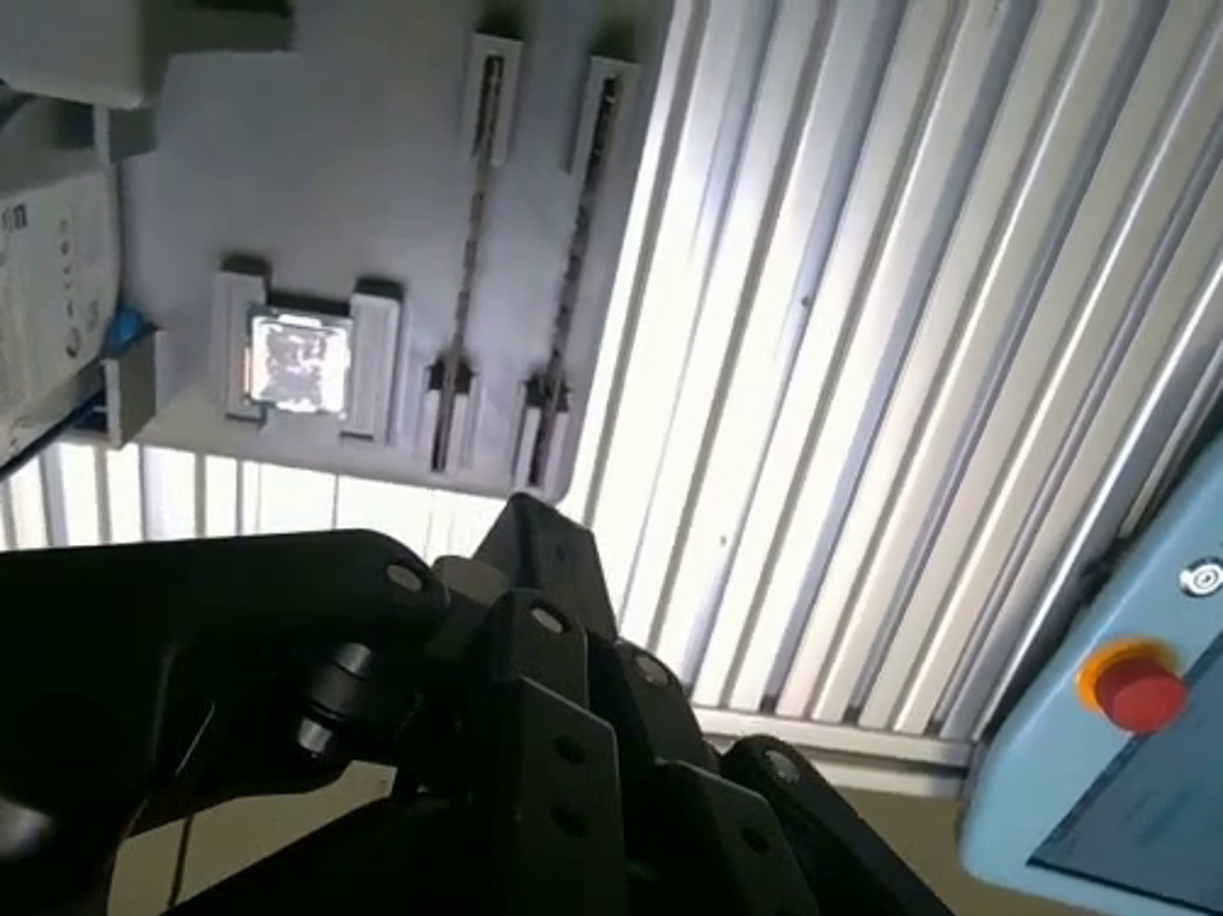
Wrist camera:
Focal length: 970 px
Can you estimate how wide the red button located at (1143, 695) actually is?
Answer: 0.029 m
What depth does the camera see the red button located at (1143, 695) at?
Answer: 0.368 m
